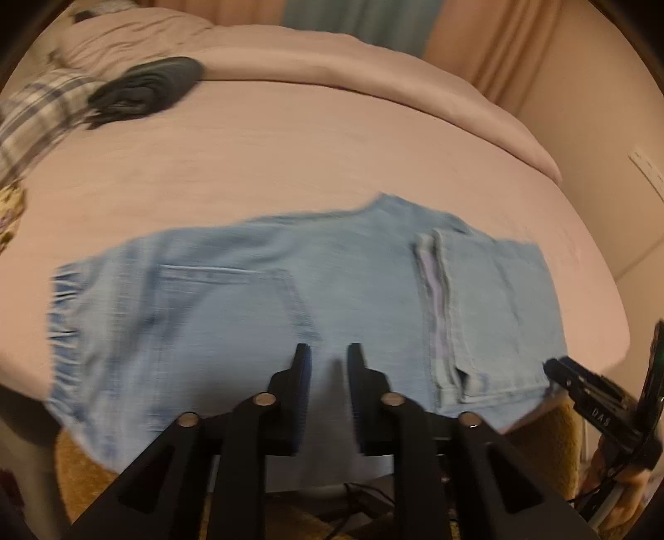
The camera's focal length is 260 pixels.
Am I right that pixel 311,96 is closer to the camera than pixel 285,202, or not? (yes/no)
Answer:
no
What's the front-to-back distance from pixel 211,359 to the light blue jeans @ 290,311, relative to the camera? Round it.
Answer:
~3 cm
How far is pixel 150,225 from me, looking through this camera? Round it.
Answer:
~18 cm
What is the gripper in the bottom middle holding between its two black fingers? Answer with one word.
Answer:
Nothing
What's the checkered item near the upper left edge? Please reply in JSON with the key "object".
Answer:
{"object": "pillow"}
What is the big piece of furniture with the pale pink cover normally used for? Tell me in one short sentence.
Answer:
It is normally used for sleeping or resting on.
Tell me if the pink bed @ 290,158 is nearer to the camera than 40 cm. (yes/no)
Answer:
yes
